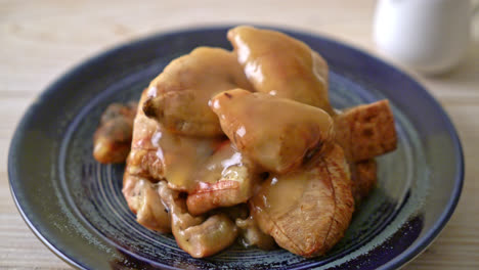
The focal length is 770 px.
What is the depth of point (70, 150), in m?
0.489
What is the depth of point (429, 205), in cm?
43.9
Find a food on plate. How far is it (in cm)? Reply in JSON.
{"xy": [247, 149], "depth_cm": 41.1}
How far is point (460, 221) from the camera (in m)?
0.463
